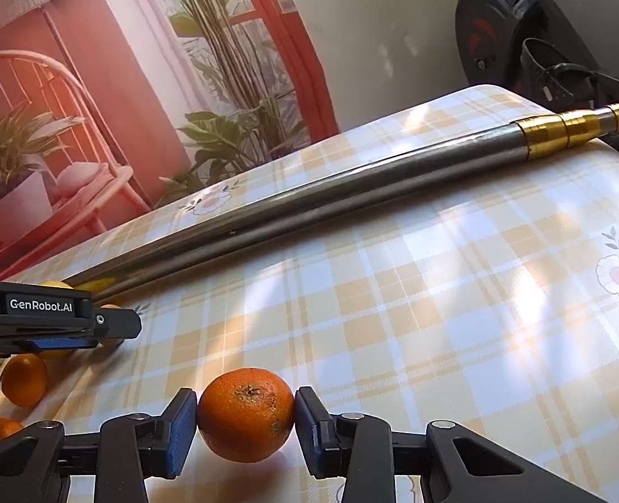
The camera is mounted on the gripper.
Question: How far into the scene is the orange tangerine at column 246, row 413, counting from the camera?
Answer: 4.8 inches

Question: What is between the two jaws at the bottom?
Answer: An orange citrus fruit

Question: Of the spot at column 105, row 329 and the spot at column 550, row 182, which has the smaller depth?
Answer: the spot at column 105, row 329

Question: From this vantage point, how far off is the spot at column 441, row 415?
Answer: 6.2 inches

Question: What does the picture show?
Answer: It shows a gripper holding an orange fruit at a plaid-covered table with a long metal pole lying across it.

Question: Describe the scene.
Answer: A black gripper holds an orange citrus fruit over a table covered with a yellow and white plaid cloth. A long metal pole with gold-colored fittings lies across the table, and more orange fruit sits at the left beside another black gripper. Behind the table are a backdrop picturing plants and a chair, and a dark object at the upper right.

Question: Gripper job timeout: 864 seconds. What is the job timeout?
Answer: The job timeout is 864 seconds.

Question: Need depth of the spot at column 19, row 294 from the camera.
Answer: 5.4 inches

